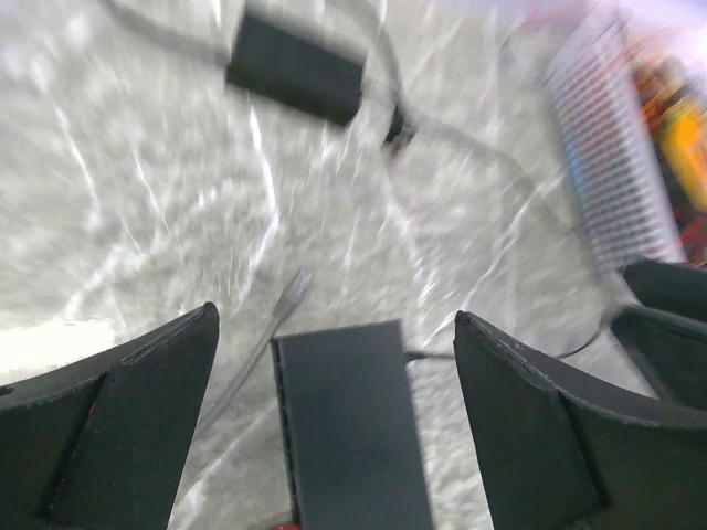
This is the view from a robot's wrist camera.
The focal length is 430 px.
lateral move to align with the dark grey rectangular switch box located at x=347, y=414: Right by 0.002 m
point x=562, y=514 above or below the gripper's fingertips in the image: Below
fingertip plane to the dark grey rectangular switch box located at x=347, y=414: 0.032 m
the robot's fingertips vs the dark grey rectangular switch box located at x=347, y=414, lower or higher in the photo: Higher
